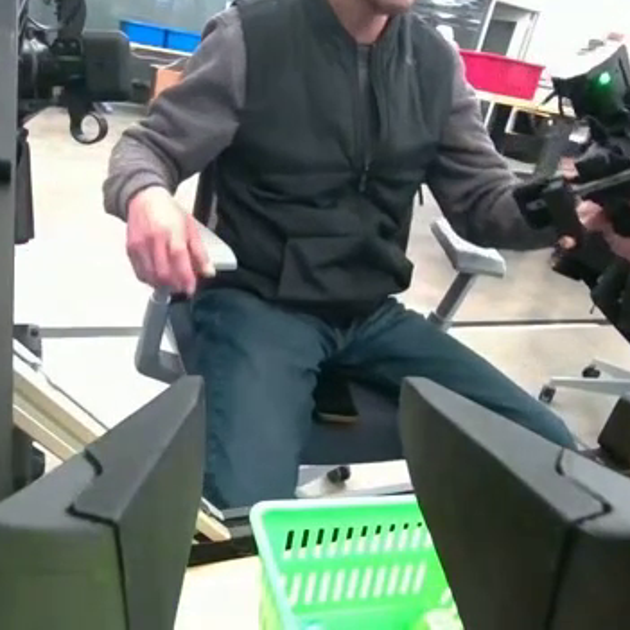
The lateral and vertical move bringing the gripper in line with the green tray at (x=352, y=568) is 3.7 centimetres to the right and 16.7 centimetres down.
The approach-axis offset between the TCP and the green tray at (x=352, y=568) is 12.7 centimetres.
